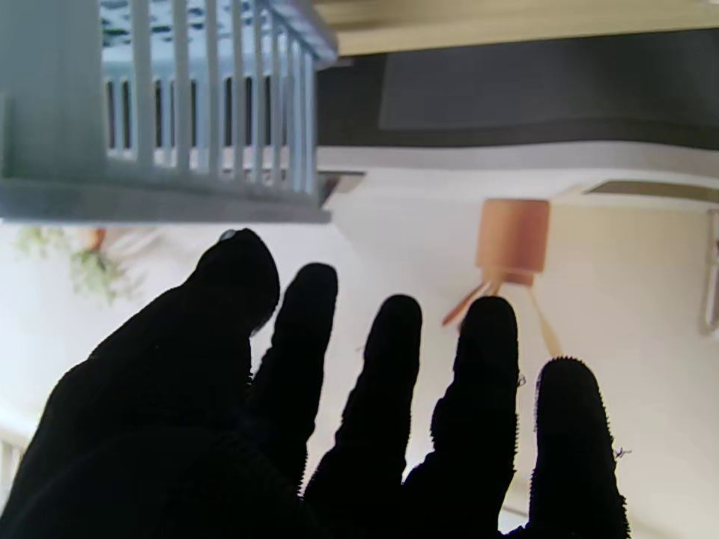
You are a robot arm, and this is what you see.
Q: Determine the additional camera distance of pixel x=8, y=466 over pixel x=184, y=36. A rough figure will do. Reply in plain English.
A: The camera's distance to pixel x=8, y=466 is greater than its distance to pixel x=184, y=36 by 698 millimetres.
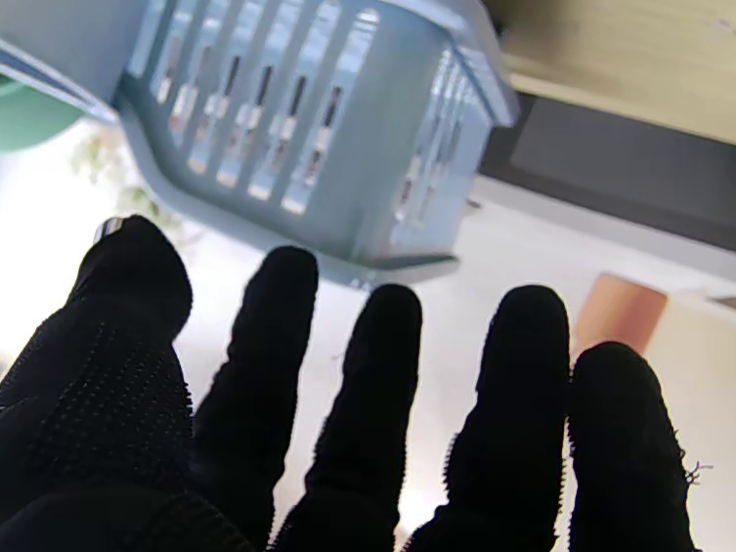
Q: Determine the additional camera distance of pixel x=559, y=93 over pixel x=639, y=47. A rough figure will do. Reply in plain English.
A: The camera's distance to pixel x=559, y=93 is greater than its distance to pixel x=639, y=47 by 178 millimetres.
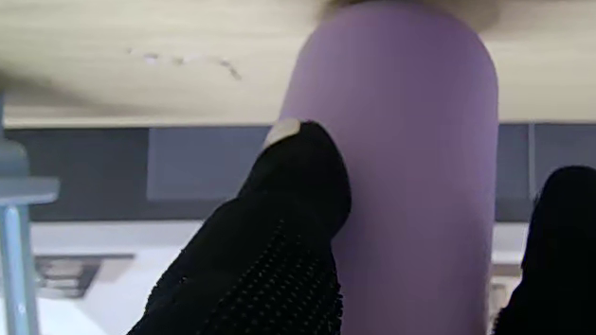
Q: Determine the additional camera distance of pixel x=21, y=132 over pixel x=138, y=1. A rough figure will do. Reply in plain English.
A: The camera's distance to pixel x=21, y=132 is greater than its distance to pixel x=138, y=1 by 414 millimetres.
